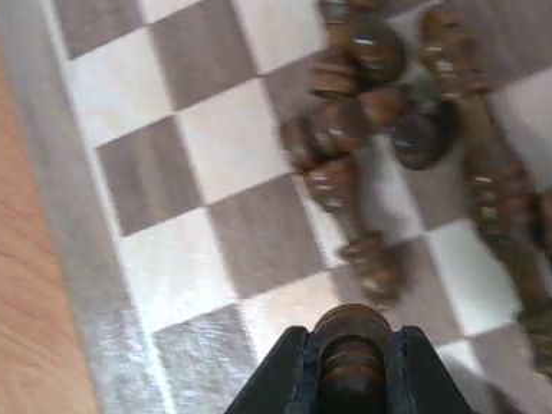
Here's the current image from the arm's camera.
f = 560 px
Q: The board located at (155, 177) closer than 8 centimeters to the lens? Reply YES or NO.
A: NO
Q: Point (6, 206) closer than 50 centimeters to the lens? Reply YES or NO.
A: YES
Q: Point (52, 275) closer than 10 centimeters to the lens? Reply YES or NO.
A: NO
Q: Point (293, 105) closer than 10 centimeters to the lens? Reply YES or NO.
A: NO
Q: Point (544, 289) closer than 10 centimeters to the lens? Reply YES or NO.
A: NO
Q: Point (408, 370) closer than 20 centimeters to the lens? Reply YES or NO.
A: YES
